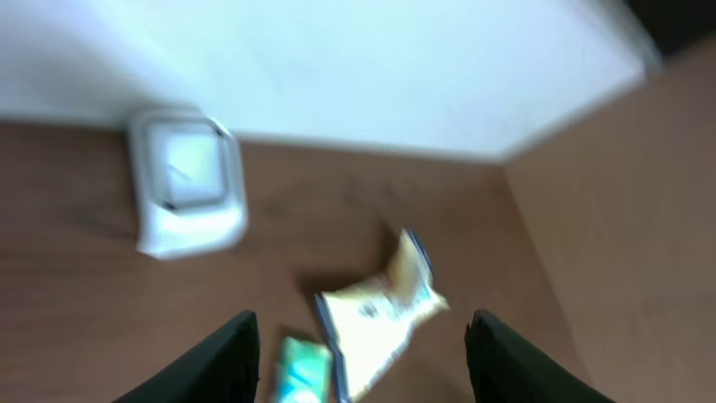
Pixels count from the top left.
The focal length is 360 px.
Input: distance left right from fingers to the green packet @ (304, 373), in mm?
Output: 59 millimetres left
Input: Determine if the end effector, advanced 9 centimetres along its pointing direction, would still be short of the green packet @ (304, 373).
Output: Yep
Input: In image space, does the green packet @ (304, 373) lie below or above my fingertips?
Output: Below
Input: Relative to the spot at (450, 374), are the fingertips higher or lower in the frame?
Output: Higher
